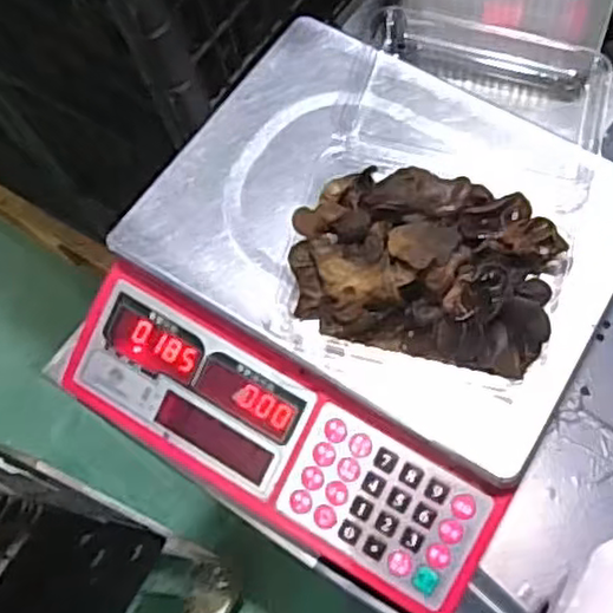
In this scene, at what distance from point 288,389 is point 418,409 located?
0.286ft

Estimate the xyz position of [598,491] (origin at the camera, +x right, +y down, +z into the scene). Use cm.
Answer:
(19.7, 12.4, 50.8)

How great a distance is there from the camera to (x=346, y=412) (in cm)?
48.2

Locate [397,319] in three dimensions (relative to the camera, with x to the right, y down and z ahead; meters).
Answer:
(0.054, 0.007, 0.442)

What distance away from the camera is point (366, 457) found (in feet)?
1.582

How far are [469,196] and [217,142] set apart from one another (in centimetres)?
17.7

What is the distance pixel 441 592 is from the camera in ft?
1.550

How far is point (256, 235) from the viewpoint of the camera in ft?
1.630

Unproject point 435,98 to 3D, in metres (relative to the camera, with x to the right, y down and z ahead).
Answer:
(0.089, -0.144, 0.517)

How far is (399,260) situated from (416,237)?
17 mm

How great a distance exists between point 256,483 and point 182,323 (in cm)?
11.3

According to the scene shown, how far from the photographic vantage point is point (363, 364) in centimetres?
46.1

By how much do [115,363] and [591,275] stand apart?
314 millimetres

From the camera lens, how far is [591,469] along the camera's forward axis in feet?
1.683

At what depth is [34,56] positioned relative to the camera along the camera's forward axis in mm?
730

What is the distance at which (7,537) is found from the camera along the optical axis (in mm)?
492

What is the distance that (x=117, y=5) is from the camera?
19.70 inches

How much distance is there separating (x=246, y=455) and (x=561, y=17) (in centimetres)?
38.2
